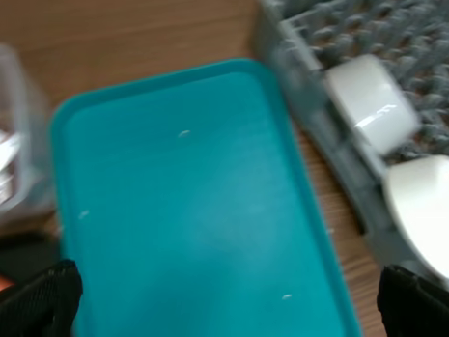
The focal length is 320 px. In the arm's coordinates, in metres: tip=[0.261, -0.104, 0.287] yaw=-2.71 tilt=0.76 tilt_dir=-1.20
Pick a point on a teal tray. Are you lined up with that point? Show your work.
Teal tray: pixel (196, 241)
Where the gripper would land if lowered straight down: (215, 266)
Offset right in the image ≈ -0.024 m
Offset up in the image ≈ 0.029 m
Image right, in the arm's axes = (cos(yaw), sin(yaw)) = (cos(-2.71), sin(-2.71)) = (-0.908, -0.418)
Image up, in the arm's axes = (-sin(yaw), cos(yaw)) = (0.418, -0.908)
Move = offset right × image right + offset up × image up = -0.024 × (-0.908, -0.418) + 0.029 × (0.418, -0.908) = (0.034, -0.016) m
New position = tip + move = (0.261, -0.104) + (0.034, -0.016) = (0.295, -0.120) m
Distance to move = √(0.034² + (-0.016)²) = 0.038 m
Lined up (within 0.02 m)? 0.038 ≥ 0.02, so no
